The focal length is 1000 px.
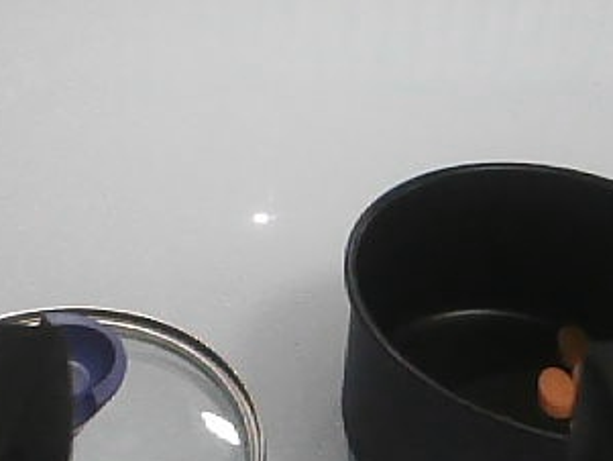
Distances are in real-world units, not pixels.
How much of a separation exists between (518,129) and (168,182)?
0.784 ft

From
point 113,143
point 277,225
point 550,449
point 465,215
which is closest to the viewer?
point 550,449

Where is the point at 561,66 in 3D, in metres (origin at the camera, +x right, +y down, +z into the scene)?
(0.192, -0.123, 0.742)

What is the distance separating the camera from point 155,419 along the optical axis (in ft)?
1.440

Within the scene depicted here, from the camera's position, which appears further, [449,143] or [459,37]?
[459,37]

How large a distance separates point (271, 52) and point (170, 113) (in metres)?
0.115

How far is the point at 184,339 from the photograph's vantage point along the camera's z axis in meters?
0.465

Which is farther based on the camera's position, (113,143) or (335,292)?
(113,143)

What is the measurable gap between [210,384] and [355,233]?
0.104 meters

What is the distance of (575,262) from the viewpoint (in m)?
0.468

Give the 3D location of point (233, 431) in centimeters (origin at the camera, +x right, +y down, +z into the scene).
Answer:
(-3.1, 8.6, 43.6)

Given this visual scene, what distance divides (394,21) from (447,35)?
1.81 inches

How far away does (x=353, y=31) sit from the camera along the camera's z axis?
766 mm

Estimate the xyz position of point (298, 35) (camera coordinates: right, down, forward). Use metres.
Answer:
(-0.006, -0.148, 0.753)

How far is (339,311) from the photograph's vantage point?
50.0 centimetres

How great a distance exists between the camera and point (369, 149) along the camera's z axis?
629 millimetres

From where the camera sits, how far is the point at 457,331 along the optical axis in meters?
0.489

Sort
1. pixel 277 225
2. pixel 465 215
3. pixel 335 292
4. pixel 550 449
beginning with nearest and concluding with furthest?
1. pixel 550 449
2. pixel 465 215
3. pixel 335 292
4. pixel 277 225

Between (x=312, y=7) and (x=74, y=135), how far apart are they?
26.3 centimetres

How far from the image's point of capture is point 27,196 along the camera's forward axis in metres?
0.566

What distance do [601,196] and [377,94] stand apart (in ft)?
0.888

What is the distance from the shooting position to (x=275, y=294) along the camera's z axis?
0.507m

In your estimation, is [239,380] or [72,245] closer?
[239,380]
